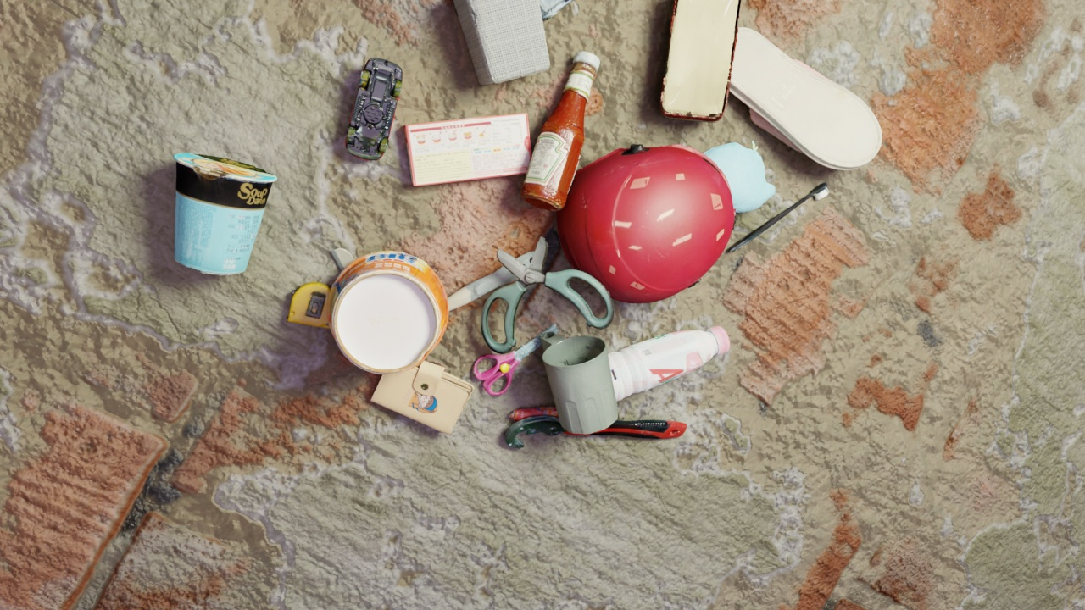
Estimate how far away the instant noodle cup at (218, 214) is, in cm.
89.3
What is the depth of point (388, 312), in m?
0.868
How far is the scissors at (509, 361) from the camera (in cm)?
106.1
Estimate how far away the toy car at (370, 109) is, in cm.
94.1
